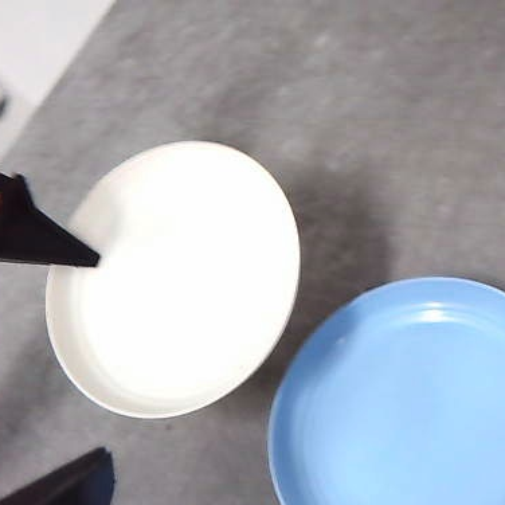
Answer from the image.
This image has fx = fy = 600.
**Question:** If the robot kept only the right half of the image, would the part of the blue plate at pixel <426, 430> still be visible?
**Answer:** Yes

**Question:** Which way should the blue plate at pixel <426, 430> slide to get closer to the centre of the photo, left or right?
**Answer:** Left

